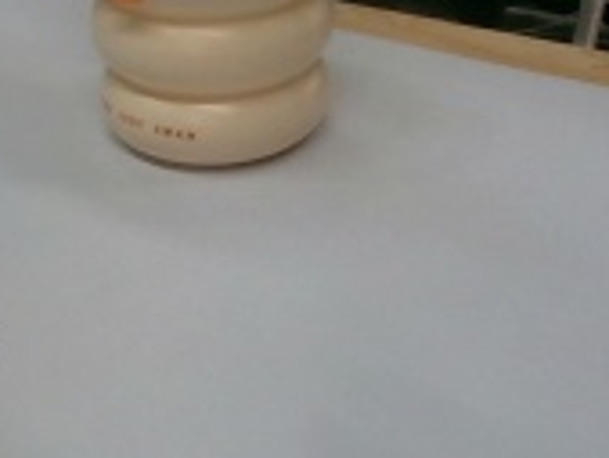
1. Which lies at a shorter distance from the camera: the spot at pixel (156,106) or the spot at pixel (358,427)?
The spot at pixel (358,427).
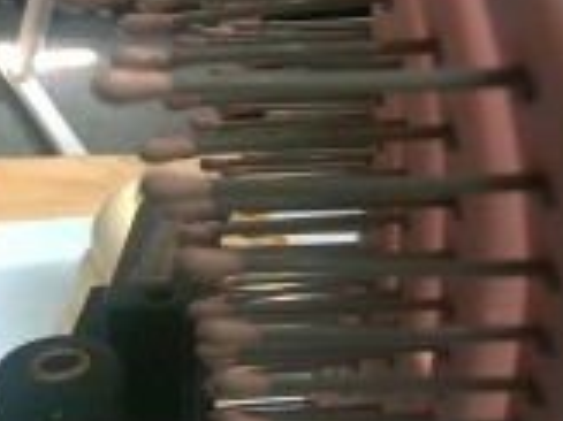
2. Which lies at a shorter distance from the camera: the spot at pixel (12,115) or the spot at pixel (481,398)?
The spot at pixel (481,398).
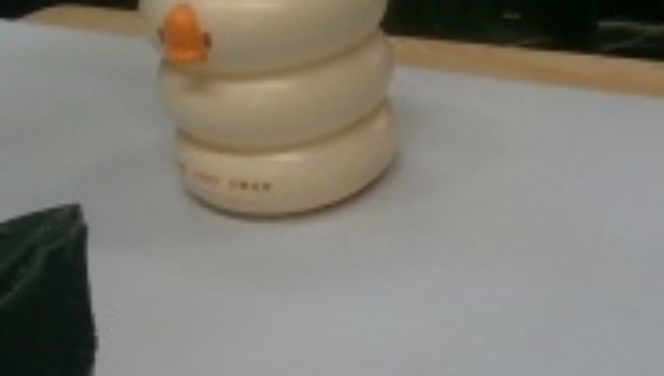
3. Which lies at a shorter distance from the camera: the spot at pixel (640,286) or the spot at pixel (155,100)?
The spot at pixel (640,286).
